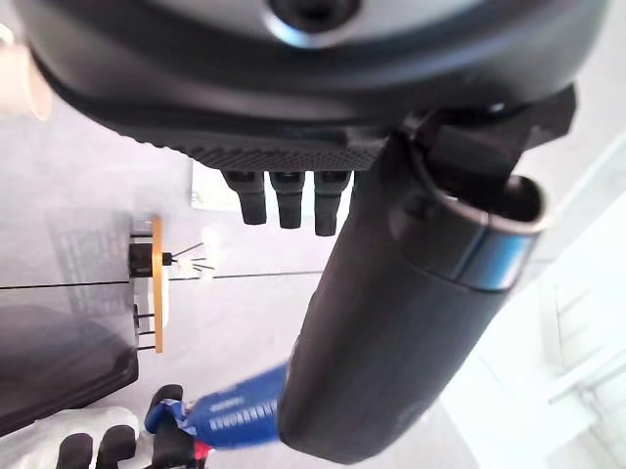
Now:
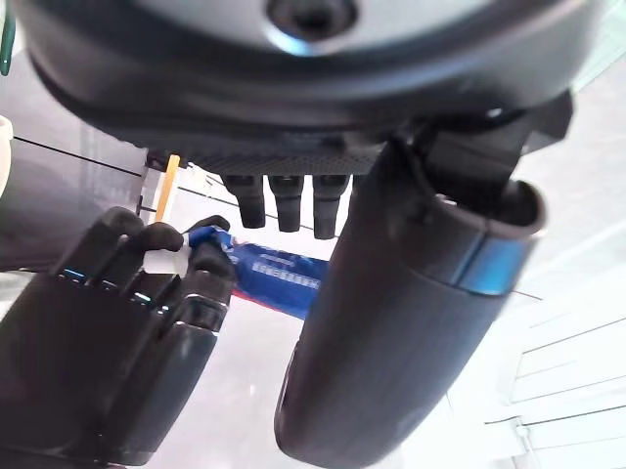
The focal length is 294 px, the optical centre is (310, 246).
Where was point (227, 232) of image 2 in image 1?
moved
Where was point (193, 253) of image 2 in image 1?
moved
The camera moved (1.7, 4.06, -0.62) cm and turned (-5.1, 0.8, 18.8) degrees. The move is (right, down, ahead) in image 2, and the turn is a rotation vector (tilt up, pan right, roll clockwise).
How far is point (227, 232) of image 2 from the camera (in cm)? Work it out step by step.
Match in image 1: it moved, so can't triangulate
Depth ≈ 5.7 cm
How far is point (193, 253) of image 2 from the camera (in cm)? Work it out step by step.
Match in image 1: it moved, so can't triangulate
Depth ≈ 5.3 cm
